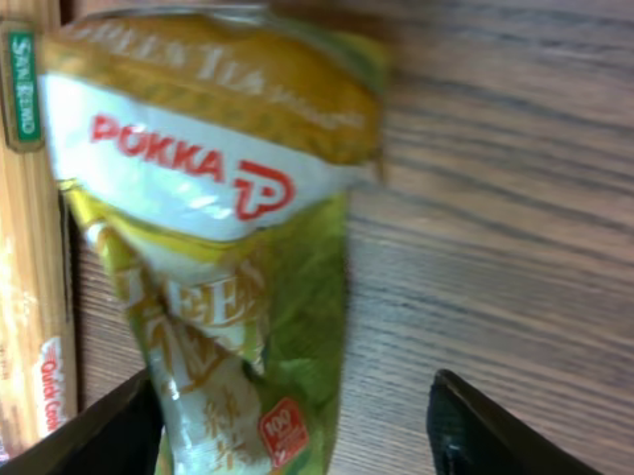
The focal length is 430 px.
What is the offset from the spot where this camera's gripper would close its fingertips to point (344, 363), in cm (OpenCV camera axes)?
(1.5, 1.0, 5.6)

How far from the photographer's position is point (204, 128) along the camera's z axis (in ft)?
0.243

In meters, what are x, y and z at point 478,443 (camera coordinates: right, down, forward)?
(0.027, 0.034, 0.072)

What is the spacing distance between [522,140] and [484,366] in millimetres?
74

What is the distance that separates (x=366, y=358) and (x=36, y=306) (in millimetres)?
112

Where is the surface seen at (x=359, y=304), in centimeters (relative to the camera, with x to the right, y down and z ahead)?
(1.4, 2.2, 14.0)

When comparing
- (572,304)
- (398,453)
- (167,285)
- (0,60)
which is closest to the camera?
(167,285)

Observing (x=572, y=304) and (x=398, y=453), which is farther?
(x=398, y=453)

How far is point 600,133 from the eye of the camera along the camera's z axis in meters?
0.107

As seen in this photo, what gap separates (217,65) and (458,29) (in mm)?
61

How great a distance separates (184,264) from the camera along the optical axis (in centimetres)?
7.7

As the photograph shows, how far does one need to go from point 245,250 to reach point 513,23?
0.080 m

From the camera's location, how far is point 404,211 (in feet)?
0.406

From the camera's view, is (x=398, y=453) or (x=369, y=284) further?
(x=398, y=453)

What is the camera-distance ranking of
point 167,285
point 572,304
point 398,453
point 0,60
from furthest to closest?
point 398,453, point 572,304, point 0,60, point 167,285

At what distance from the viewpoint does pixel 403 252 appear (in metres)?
0.129

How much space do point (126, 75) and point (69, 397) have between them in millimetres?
151

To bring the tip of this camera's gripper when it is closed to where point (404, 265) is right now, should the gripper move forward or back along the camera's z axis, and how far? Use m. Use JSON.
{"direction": "forward", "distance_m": 0.036}

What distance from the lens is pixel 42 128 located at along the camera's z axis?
0.367 feet

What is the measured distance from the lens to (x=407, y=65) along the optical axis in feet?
0.351

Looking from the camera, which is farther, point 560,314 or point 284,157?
point 560,314

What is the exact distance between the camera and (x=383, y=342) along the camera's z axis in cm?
14.5

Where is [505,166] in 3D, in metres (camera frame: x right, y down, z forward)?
(0.049, -0.018, 0.114)

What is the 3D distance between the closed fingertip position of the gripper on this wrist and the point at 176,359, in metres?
0.030

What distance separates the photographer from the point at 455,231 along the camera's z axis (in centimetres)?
12.4

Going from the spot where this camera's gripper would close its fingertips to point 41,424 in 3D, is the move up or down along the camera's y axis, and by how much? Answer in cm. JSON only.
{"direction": "down", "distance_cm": 3.9}

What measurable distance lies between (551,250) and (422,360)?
0.054m
